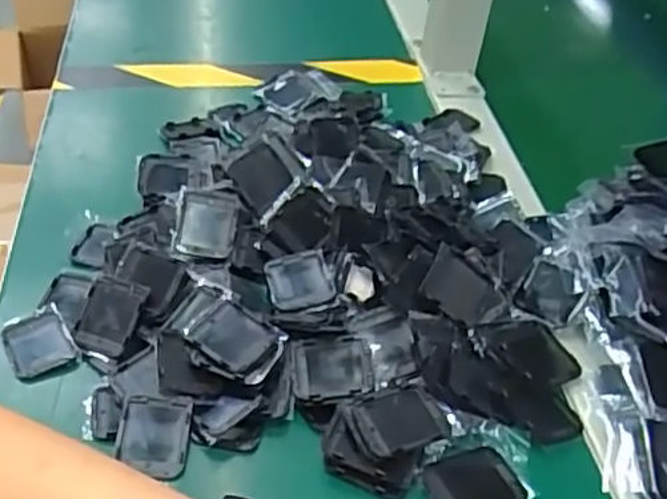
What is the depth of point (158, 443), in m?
0.349
